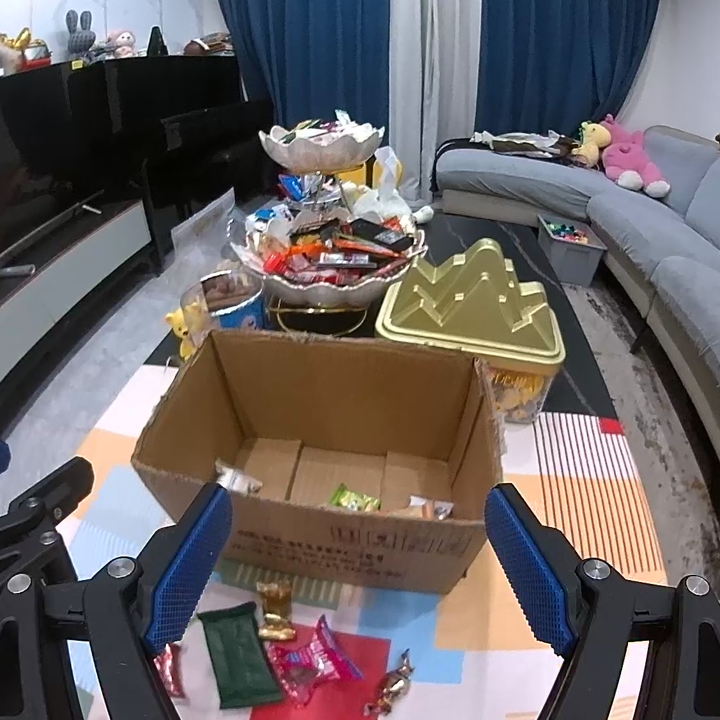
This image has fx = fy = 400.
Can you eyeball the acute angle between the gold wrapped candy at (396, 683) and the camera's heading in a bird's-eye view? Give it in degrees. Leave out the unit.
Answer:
38
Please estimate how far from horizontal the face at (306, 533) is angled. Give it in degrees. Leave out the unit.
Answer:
88
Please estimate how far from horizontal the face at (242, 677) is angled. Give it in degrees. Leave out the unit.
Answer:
4
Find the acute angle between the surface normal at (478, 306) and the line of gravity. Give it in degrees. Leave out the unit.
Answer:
69
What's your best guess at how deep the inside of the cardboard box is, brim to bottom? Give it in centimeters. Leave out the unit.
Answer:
13.7
